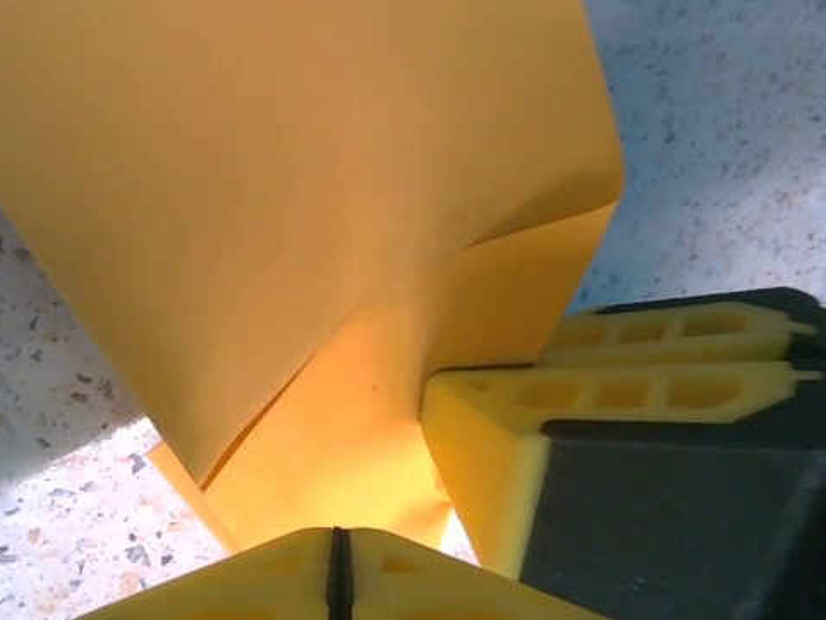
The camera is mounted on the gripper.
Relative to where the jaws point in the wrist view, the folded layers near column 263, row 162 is five centimetres up.
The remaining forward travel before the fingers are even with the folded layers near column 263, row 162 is four centimetres.
